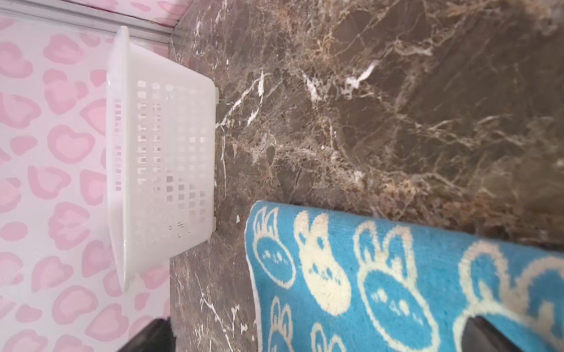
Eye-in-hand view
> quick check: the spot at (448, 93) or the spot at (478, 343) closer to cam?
spot at (478, 343)
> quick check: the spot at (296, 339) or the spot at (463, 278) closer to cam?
spot at (463, 278)
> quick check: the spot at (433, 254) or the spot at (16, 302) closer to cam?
spot at (433, 254)
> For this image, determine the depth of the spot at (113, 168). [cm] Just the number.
62.2
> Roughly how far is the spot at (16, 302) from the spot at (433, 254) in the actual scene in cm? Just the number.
76.3
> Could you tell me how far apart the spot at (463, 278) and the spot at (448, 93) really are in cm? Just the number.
7.6
